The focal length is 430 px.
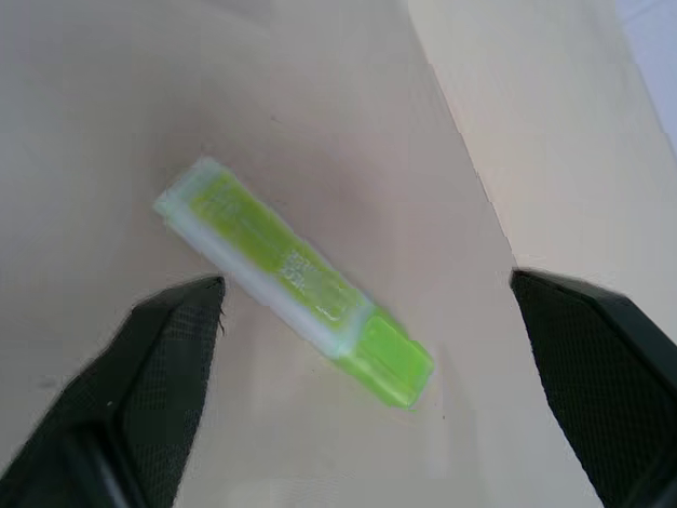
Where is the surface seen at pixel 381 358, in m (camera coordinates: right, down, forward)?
(0.018, 0.043, 0.178)

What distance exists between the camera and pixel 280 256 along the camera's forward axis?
16.1cm

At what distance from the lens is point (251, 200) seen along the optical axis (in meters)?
0.160

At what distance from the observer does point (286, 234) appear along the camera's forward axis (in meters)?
0.166

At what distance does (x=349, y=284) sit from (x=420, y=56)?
0.563 ft

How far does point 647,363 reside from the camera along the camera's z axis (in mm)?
61

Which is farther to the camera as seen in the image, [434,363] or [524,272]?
[434,363]

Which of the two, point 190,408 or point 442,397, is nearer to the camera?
point 190,408

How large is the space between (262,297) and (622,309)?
0.378ft

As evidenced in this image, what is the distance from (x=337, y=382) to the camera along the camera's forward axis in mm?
178

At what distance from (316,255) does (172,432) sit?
0.108 m

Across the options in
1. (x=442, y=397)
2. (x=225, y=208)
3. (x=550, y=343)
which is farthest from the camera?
(x=442, y=397)

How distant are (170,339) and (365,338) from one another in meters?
0.114

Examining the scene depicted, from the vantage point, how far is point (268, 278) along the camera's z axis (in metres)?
0.156

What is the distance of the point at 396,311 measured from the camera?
0.665 feet

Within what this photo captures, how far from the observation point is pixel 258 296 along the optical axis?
0.158 m

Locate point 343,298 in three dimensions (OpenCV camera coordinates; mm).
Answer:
(2, 18, 175)

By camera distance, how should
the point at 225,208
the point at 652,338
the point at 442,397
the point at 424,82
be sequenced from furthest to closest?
the point at 424,82, the point at 442,397, the point at 225,208, the point at 652,338

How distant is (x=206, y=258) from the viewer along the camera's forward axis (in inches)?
6.06

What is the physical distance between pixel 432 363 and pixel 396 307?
3.2cm

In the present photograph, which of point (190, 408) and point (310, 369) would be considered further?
point (310, 369)

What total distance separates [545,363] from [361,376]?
3.87 inches

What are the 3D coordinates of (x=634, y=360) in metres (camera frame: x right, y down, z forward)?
(0.044, 0.016, 0.063)
